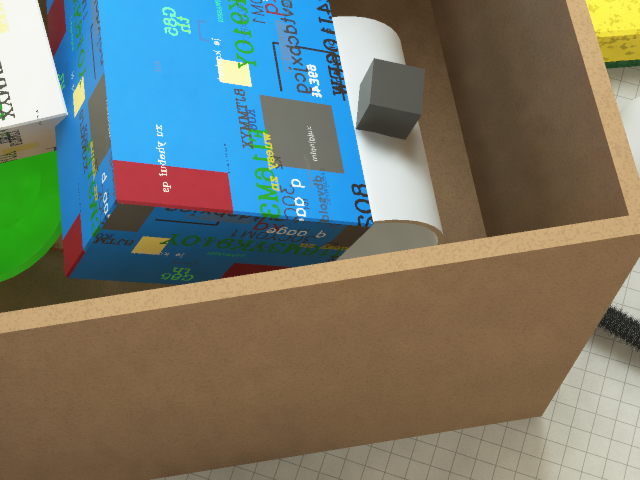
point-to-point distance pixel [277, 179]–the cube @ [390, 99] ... 0.141 meters
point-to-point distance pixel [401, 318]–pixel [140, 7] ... 0.139 meters
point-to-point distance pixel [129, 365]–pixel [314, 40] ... 0.137 meters
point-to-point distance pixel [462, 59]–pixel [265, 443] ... 0.216 meters
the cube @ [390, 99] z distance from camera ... 0.512 meters
